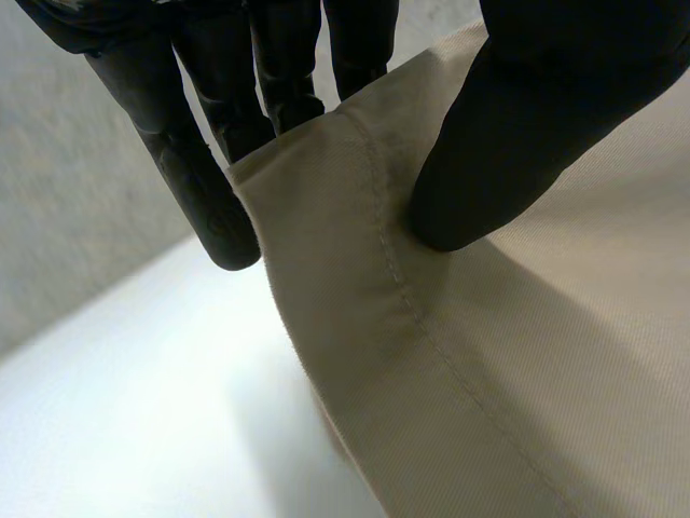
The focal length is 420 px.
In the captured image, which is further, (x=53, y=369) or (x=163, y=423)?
(x=53, y=369)

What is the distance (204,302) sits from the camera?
455mm

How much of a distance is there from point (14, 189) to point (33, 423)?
317 millimetres

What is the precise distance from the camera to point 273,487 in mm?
236

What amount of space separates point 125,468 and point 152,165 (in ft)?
1.476

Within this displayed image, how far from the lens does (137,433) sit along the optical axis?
32.6cm

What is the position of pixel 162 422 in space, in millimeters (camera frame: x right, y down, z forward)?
(-142, 123, 324)

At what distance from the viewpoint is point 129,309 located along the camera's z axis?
537 millimetres

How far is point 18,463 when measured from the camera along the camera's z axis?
1.195ft

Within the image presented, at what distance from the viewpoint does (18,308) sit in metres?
0.583

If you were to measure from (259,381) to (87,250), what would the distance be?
1.445ft

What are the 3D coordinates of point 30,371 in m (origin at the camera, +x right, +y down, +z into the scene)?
(-0.385, 0.133, 0.512)

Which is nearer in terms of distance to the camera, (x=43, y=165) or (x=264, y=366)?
(x=264, y=366)

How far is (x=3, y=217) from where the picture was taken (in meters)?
0.550

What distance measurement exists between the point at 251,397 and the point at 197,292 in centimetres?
21.8

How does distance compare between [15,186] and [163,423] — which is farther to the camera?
[15,186]

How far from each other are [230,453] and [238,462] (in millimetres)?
12

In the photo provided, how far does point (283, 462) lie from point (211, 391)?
0.108m

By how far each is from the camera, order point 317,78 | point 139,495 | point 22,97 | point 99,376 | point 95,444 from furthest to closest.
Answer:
point 317,78 > point 22,97 > point 99,376 > point 95,444 > point 139,495

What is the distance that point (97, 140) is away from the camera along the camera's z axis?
22.79 inches

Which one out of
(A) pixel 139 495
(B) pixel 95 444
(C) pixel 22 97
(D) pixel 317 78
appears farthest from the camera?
(D) pixel 317 78

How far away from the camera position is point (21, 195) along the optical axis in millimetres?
553

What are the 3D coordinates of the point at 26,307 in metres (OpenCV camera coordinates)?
(-0.448, 0.062, 0.588)
